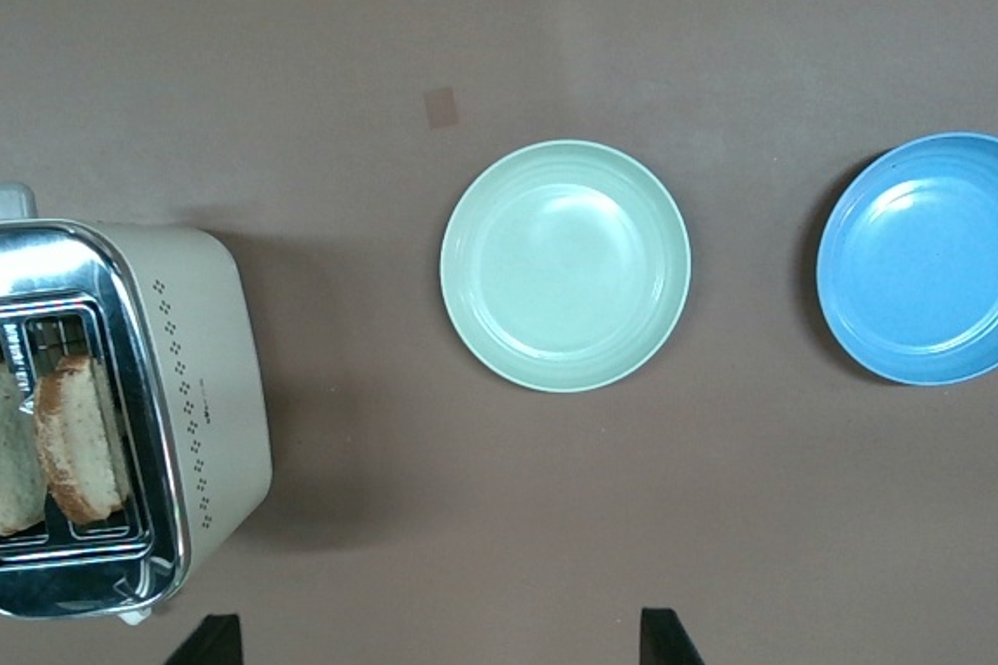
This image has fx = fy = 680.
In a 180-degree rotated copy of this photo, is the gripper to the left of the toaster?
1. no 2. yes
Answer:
2. yes
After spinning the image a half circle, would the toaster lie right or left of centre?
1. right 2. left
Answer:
1. right
